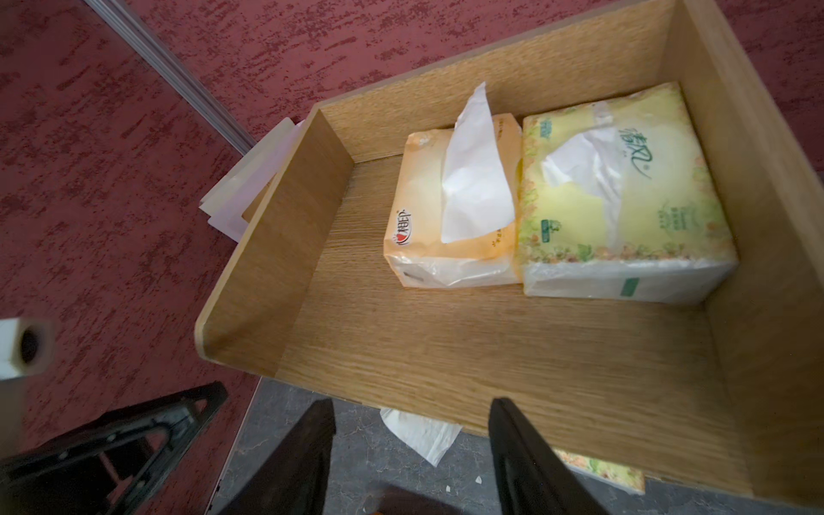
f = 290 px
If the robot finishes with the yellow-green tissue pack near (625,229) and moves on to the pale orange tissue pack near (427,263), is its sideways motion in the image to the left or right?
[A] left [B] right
[A]
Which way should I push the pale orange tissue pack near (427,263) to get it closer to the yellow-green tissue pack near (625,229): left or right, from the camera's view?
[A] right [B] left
[A]
